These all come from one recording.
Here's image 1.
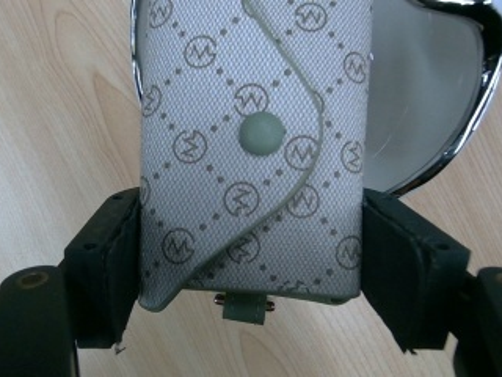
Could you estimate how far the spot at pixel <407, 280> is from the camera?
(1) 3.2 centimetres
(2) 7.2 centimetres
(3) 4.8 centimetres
2
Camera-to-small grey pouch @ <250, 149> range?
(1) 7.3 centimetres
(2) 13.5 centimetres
1
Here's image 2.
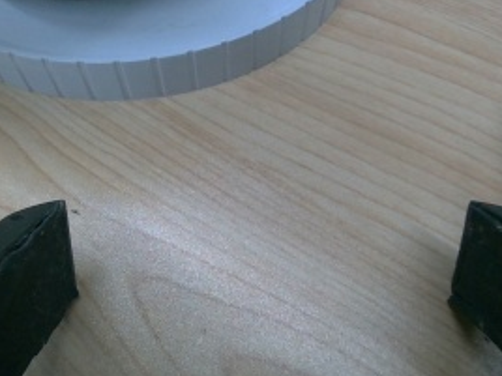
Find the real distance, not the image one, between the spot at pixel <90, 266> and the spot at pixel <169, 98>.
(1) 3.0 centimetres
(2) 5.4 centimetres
2
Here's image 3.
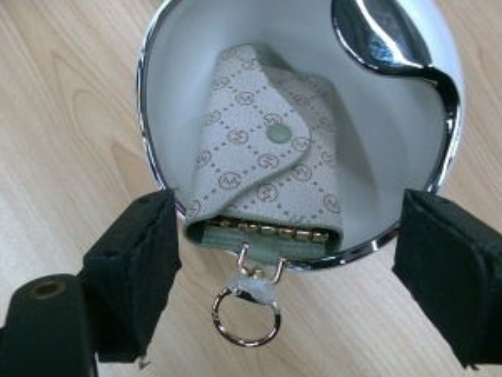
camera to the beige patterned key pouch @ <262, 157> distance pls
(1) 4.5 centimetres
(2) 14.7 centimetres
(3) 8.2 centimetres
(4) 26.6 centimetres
2
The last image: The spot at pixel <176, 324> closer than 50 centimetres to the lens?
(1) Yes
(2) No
1
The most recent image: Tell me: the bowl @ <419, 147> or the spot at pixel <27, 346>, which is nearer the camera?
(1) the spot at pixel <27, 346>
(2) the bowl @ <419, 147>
1
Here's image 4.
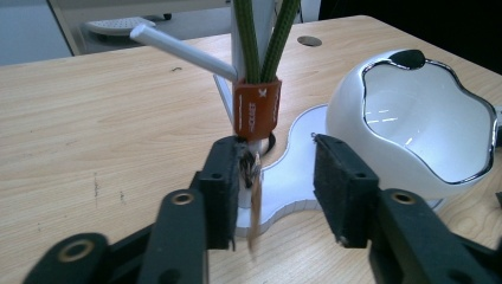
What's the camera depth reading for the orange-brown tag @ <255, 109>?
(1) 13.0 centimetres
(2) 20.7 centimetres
1
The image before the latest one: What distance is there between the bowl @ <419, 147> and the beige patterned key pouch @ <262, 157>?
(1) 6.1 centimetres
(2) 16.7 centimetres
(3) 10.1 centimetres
1
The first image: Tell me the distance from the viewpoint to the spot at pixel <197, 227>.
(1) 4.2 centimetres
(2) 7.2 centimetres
2
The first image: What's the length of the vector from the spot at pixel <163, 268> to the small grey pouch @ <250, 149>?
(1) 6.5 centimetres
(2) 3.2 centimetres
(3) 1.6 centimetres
2
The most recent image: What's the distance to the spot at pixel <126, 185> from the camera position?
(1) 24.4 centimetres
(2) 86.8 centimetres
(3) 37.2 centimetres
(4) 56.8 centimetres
1
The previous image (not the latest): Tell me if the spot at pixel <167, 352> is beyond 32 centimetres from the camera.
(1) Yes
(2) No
2
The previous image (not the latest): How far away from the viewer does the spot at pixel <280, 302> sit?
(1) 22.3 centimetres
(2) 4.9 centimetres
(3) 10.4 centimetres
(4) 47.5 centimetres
1
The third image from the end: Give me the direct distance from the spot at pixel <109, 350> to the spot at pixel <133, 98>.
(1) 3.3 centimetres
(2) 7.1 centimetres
2
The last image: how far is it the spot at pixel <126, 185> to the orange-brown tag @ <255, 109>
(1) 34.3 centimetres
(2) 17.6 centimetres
2
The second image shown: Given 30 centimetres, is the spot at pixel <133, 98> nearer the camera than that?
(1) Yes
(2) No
1
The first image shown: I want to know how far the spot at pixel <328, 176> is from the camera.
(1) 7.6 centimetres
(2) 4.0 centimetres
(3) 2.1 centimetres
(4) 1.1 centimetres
1
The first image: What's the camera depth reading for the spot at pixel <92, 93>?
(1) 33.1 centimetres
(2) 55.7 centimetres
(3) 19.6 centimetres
3
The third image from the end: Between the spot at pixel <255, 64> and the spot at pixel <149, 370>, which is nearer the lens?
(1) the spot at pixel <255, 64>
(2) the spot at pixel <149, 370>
2
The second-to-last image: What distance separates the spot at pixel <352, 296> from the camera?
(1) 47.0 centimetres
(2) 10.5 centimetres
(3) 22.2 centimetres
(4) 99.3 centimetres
3
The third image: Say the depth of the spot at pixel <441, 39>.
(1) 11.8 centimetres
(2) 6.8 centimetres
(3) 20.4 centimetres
1
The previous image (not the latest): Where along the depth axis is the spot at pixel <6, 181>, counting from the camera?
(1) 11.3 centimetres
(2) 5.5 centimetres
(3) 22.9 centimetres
3
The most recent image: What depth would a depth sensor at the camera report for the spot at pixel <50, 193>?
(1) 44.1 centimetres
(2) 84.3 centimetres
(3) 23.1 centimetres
3
